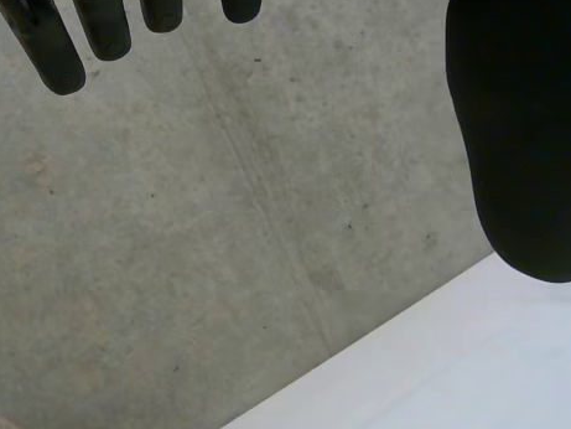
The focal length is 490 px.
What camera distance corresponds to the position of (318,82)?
0.706 meters

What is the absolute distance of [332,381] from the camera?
642 millimetres

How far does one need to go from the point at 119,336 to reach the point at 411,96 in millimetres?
550

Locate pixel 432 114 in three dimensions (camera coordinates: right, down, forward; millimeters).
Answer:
(231, -157, 774)

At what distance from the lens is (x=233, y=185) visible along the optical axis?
662 millimetres

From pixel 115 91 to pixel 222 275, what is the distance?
28.0cm

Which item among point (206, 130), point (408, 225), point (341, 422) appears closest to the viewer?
point (341, 422)

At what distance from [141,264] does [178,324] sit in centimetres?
9.3

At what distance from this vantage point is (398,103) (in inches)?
29.61

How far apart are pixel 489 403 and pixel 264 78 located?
1.559ft

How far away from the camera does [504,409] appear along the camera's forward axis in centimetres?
45.8

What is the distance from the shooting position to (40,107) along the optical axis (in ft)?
1.887

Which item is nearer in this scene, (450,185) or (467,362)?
(467,362)

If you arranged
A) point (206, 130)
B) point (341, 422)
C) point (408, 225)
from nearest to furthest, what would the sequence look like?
point (341, 422), point (206, 130), point (408, 225)

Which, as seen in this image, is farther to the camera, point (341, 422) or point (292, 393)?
point (292, 393)

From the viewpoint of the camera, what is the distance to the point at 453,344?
0.600m

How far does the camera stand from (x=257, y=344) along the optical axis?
0.674m

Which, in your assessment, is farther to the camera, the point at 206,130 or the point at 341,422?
the point at 206,130

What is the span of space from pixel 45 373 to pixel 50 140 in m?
0.285

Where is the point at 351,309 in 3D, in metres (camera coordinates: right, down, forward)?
(0.095, 0.138, 0.724)

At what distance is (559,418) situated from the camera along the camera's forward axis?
0.423 meters

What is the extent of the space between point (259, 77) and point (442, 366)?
1.427ft

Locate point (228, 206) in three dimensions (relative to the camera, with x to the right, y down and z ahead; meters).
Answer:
(-0.078, -0.011, 0.660)
